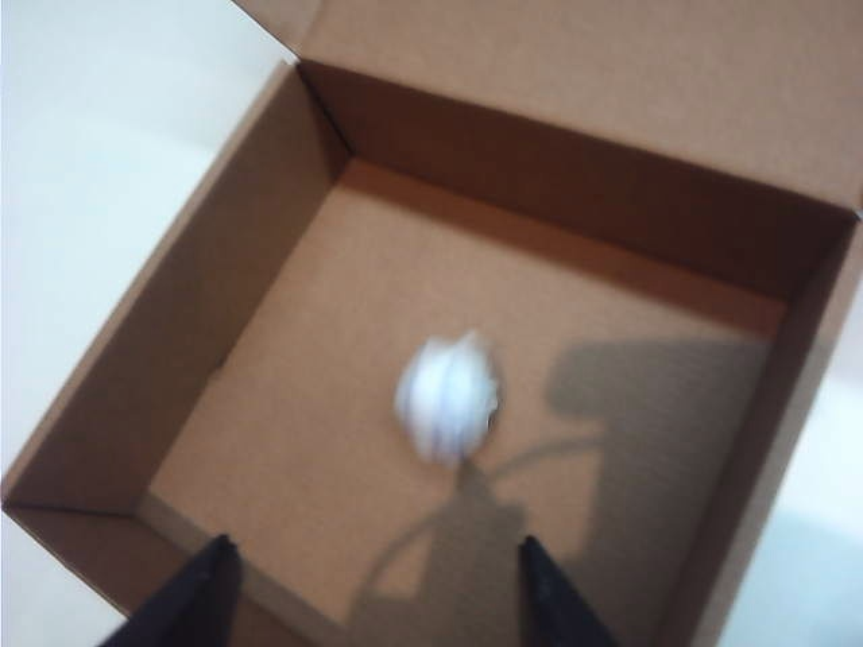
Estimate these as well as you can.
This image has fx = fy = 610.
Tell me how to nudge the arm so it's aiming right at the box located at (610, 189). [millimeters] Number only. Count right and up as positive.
[66, 9]

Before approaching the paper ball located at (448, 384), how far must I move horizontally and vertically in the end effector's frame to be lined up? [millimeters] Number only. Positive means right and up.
[10, -44]

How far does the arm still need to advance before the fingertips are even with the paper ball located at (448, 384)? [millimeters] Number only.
103

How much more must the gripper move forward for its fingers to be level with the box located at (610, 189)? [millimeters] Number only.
147

